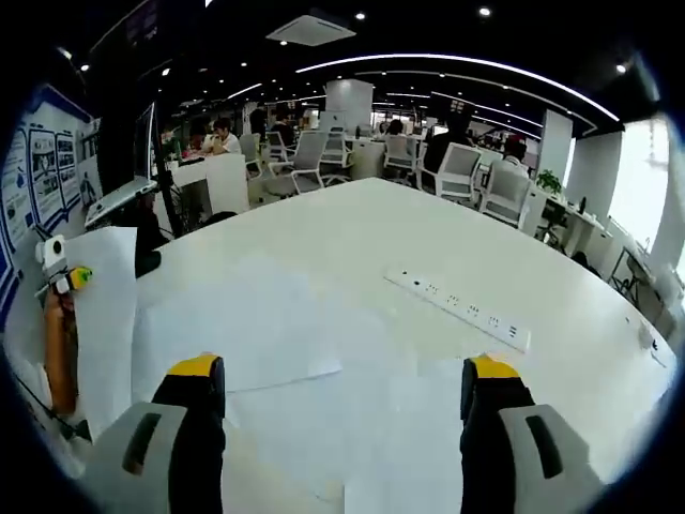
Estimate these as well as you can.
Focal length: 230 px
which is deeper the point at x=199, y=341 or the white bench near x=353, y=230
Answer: The white bench near x=353, y=230
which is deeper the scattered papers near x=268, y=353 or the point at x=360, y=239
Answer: The point at x=360, y=239
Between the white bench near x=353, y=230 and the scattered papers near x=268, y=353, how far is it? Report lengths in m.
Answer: 0.362 m
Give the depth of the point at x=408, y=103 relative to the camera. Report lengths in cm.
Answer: 486.5 cm
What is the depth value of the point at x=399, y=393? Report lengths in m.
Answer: 0.217 m
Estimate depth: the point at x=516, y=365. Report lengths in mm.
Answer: 229 mm
